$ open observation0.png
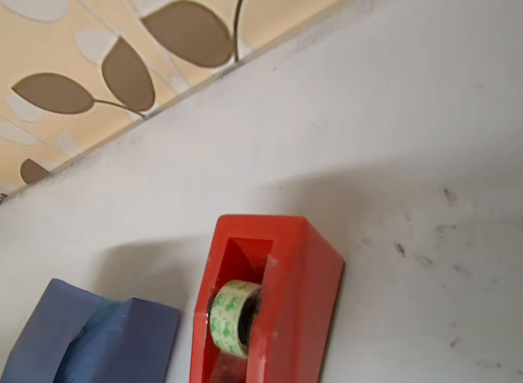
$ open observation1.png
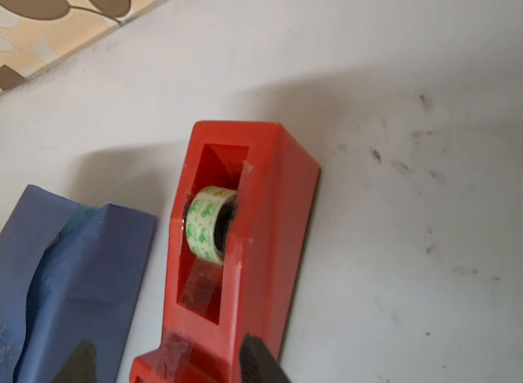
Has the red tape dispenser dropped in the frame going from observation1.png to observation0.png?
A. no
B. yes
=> B
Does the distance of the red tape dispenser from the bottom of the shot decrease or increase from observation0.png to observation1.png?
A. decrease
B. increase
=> B
